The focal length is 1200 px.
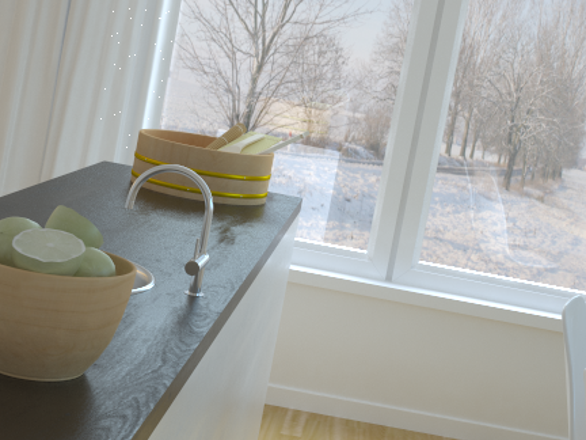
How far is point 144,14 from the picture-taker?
457 centimetres

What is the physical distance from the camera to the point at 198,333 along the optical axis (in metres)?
1.87

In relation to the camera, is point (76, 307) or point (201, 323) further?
point (201, 323)

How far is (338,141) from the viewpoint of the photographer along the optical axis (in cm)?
471

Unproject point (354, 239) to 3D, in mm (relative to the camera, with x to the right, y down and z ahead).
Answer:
(244, 77, 4751)

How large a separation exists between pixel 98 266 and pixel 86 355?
0.11 meters

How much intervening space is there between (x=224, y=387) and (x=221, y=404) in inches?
1.4

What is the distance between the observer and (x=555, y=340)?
15.2 ft

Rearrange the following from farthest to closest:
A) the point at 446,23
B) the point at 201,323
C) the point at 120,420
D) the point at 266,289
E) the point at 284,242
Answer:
the point at 446,23
the point at 284,242
the point at 266,289
the point at 201,323
the point at 120,420

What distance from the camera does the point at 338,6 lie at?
4634 mm

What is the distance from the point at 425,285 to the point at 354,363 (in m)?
0.40

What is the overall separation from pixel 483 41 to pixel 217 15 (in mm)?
1041

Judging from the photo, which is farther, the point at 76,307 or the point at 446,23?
the point at 446,23

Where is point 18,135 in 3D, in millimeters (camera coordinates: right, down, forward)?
(-1022, -323, 4623)

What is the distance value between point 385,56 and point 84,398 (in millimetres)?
3320

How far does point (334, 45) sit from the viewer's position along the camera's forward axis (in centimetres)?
466

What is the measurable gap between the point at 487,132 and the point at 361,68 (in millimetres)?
554

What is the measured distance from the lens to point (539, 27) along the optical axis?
4.57 metres

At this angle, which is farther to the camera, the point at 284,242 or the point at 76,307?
the point at 284,242

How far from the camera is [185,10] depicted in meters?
4.69

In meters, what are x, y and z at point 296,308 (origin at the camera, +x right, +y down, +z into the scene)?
(0.02, 0.34, 4.71)

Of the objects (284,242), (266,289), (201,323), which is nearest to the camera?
(201,323)

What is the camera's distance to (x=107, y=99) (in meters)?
4.57
